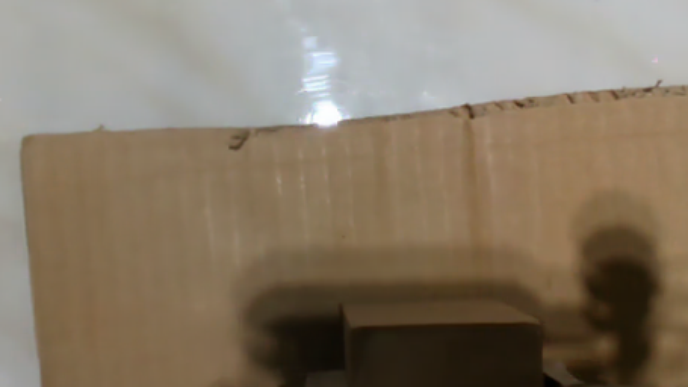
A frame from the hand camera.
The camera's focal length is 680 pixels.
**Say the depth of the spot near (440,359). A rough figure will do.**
Around 159 mm.

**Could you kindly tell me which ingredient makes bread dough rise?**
Yeast, usually

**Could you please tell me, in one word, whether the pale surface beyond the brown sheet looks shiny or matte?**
Shiny

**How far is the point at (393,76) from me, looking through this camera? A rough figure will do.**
Around 236 mm.

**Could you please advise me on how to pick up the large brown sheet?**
Hold it gently by its edges and avoid bending or creasing it.

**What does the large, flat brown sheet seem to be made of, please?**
It seems to be made of corrugated cardboard.

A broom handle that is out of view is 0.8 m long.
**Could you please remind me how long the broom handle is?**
The broom handle is 0.8 m long.

